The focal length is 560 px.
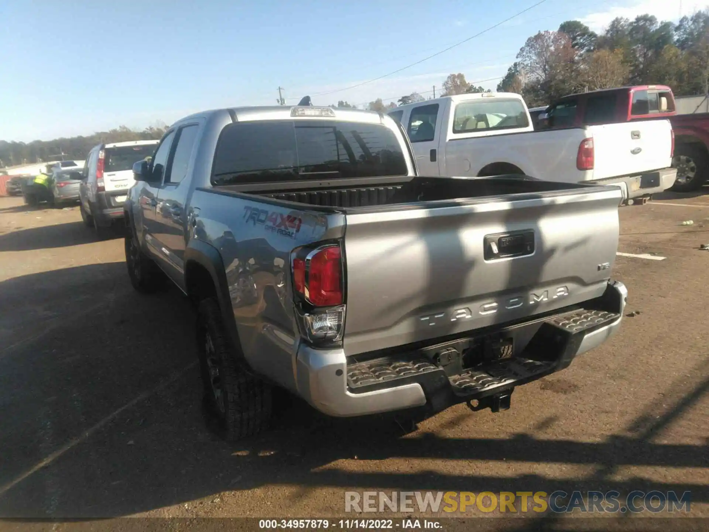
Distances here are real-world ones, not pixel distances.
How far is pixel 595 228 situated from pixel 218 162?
254 cm

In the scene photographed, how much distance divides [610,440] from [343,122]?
116 inches

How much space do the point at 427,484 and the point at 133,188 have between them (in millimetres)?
4929

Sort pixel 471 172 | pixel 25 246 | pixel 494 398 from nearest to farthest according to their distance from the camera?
pixel 494 398, pixel 471 172, pixel 25 246

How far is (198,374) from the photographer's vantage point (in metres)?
4.45

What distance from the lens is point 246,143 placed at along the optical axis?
408cm

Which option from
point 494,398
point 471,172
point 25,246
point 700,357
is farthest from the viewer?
point 25,246

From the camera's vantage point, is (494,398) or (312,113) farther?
(312,113)

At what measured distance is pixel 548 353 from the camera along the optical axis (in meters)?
3.08

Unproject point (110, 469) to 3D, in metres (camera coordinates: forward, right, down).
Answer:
(3.20, -1.40, 1.17)

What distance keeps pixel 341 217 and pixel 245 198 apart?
3.03ft

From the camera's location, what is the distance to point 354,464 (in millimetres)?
3137

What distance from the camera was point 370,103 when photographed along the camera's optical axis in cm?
3094

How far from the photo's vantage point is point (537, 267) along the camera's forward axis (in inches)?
116

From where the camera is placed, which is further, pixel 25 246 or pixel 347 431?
pixel 25 246

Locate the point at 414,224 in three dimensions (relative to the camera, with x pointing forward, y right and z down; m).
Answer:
(2.52, 0.27, -0.19)

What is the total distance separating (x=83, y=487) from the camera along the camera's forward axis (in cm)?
305

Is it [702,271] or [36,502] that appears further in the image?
[702,271]

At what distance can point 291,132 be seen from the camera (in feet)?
13.9

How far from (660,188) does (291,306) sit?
7166mm

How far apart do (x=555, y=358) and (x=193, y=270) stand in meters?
2.41

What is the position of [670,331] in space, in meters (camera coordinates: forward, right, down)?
(4.70, 2.66, 0.55)

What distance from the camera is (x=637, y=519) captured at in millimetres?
2604
